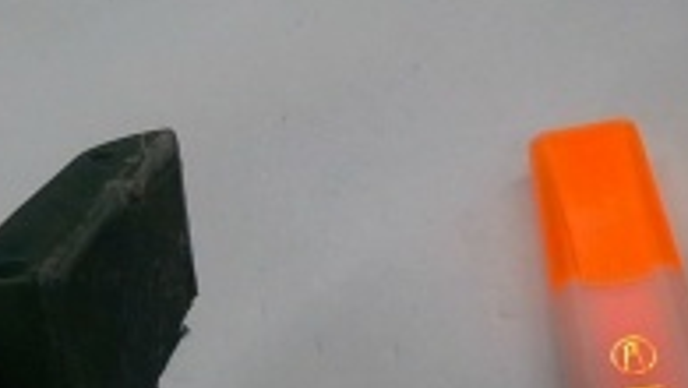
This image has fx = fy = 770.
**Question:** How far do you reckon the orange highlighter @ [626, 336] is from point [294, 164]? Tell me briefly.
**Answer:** Straight-line distance, the orange highlighter @ [626, 336] to point [294, 164]: 9.8 cm.

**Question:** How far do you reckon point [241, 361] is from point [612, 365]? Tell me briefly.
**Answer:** Straight-line distance, point [241, 361] to point [612, 365]: 7.6 cm.

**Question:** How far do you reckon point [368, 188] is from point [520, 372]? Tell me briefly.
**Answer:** Straight-line distance, point [368, 188] to point [520, 372]: 6.1 cm.

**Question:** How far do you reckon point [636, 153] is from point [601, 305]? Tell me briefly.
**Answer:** Straight-line distance, point [636, 153] to point [601, 305]: 3.8 cm.

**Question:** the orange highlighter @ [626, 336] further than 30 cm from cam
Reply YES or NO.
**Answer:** NO

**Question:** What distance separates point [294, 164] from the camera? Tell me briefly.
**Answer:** The camera sees point [294, 164] at a depth of 19.5 cm.

